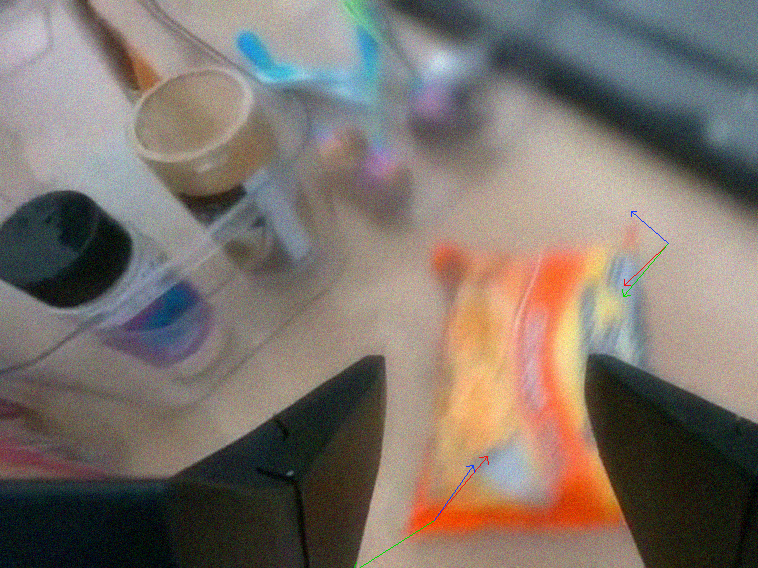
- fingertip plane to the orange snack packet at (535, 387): 9.6 cm
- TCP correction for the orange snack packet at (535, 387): right 3.3 cm and down 6.3 cm
